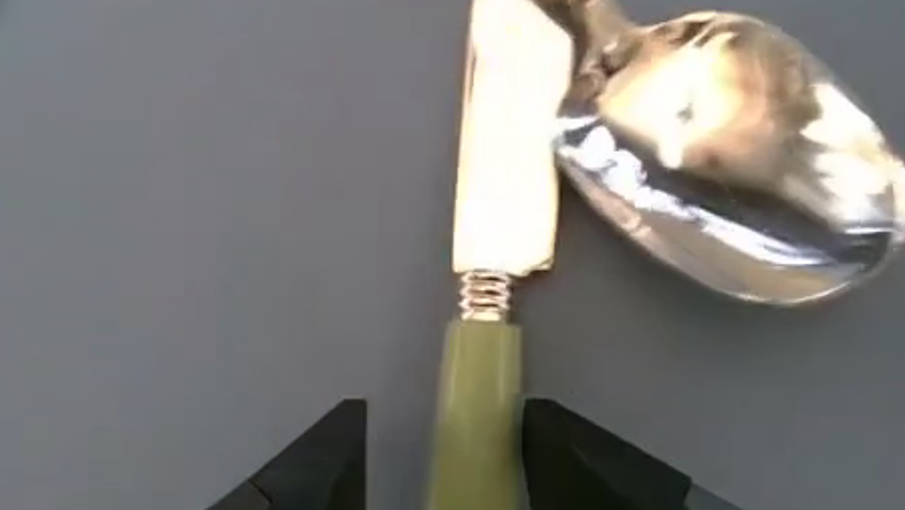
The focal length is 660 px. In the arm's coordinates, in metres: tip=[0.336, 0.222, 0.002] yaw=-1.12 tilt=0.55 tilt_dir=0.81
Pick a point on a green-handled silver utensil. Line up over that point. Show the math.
Green-handled silver utensil: at (519, 49)
Going straight down, the gripper lands at: (443, 424)
Error right in the picture ≈ 0.014 m
Error up in the picture ≈ 0.064 m
Picture right, in the arm's axes = (cos(yaw), sin(yaw)) = (cos(-1.12), sin(-1.12)) = (0.436, -0.900)
Picture up, in the arm's axes = (-sin(yaw), cos(yaw)) = (0.900, 0.436)
Move = error right · picture right + error up · picture up = 0.014 · (0.436, -0.900) + 0.064 · (0.900, 0.436) = (0.064, 0.015) m
Goal = tip + move = (0.336, 0.222) + (0.064, 0.015) = (0.400, 0.237) m
Distance to move = √(0.064² + 0.015²) = 0.066 m
Lined up before moving (within 0.02 m)? 0.066 ≥ 0.02, so no
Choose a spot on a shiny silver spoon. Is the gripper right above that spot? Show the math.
Shiny silver spoon: at (724, 152)
Going straight down, the gripper lands at: (443, 424)
Error right in the picture ≈ 0.044 m
Error up in the picture ≈ 0.041 m
Picture right, in the arm's axes = (cos(yaw), sin(yaw)) = (cos(-1.12), sin(-1.12)) = (0.436, -0.900)
Picture up, in the arm's axes = (-sin(yaw), cos(yaw)) = (0.900, 0.436)
Move = error right · picture right + error up · picture up = 0.044 · (0.436, -0.900) + 0.041 · (0.900, 0.436) = (0.056, -0.022) m
Goal = tip + move = (0.336, 0.222) + (0.056, -0.022) = (0.392, 0.200) m
Distance to move = √(0.056² + (-0.022)²) = 0.060 m
Lined up (within 0.02 m)? 0.060 ≥ 0.02, so no
